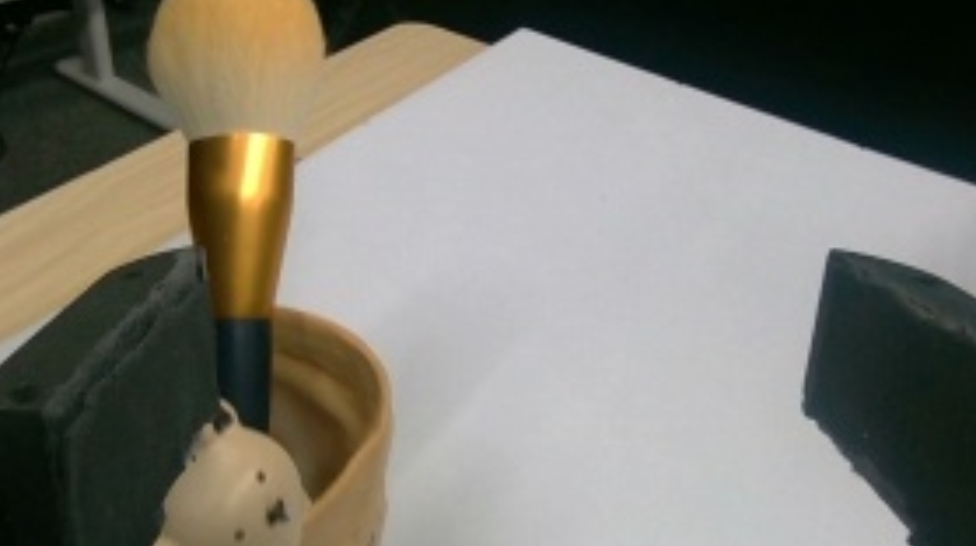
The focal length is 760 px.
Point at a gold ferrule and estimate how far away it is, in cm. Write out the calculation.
Position in the image: (239, 162)
Opposite edges: (241, 134), (241, 316)
Span in pixels = 316 − 134 = 182 px
True span ≈ 4.5 cm
Depth = focal length × true span ÷ span in pixels = 760 × 4.5 ÷ 182 = 18.8 cm
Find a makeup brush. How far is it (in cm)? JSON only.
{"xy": [236, 47], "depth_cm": 18.6}
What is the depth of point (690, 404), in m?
0.30
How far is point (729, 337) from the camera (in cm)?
33.5
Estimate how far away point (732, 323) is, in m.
0.34
